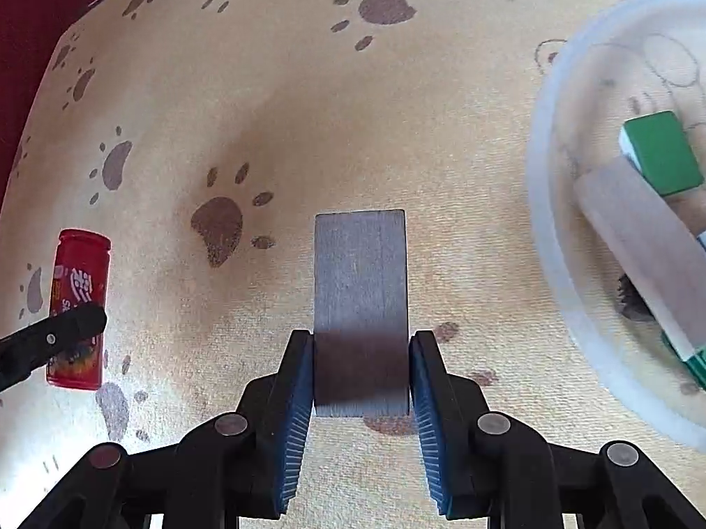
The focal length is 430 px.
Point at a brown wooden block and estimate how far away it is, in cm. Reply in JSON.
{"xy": [361, 327], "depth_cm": 11.5}
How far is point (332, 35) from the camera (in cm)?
26.3
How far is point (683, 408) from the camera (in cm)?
14.0
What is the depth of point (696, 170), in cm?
14.8
